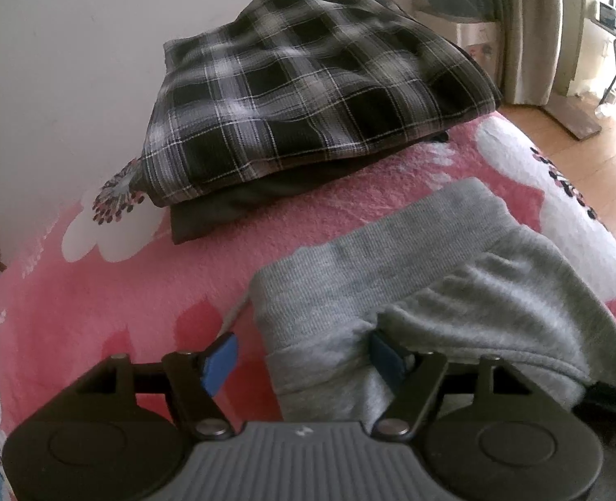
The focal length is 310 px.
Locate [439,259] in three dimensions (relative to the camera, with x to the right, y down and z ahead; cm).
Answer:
(7.0, 0.4, 15.4)

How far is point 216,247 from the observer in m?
0.234

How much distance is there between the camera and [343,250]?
6.39 inches

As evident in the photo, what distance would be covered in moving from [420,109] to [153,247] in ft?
0.800

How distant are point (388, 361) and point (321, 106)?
156 millimetres

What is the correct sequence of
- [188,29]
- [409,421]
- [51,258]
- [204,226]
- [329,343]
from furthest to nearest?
[188,29], [51,258], [204,226], [329,343], [409,421]

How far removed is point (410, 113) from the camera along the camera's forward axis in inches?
6.87

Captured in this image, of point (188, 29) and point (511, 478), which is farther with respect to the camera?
point (188, 29)

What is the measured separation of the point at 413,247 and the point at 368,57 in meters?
0.142

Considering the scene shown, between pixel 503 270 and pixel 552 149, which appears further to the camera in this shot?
pixel 552 149

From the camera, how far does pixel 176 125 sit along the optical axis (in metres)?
0.185

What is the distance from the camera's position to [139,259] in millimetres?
254

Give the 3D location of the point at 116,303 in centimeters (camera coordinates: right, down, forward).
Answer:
(-17.2, 4.6, 23.6)

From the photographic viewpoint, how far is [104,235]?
292 mm

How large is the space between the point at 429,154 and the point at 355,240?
12.4 centimetres

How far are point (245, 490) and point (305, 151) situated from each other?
17.7 cm

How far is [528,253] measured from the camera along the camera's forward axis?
0.450 feet

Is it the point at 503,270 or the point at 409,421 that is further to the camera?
the point at 503,270

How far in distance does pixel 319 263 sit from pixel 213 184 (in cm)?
8.7

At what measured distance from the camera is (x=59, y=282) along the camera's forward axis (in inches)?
11.03

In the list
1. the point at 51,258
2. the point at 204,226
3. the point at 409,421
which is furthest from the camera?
the point at 51,258

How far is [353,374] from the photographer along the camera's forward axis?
13.0 centimetres

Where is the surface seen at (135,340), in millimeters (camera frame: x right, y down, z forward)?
(-137, 70, 209)
